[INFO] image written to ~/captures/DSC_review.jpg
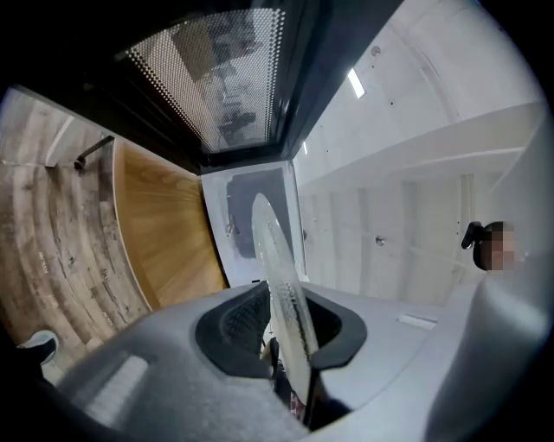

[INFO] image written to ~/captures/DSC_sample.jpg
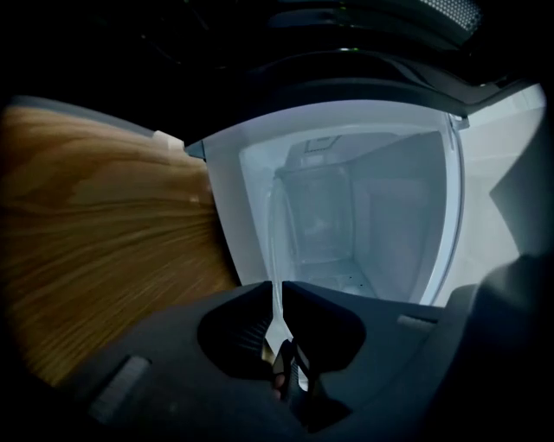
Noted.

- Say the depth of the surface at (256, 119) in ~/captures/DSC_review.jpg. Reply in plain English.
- Roughly 172 mm from the viewpoint.
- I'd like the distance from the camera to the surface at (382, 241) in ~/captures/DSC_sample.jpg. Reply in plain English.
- That's 217 mm.
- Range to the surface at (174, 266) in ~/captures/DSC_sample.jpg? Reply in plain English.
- 75 mm.
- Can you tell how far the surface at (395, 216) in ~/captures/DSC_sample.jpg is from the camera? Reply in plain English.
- Estimated at 173 mm.
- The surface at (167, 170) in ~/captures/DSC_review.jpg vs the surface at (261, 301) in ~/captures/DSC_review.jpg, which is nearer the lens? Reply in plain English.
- The surface at (261, 301) in ~/captures/DSC_review.jpg is the nearer one.
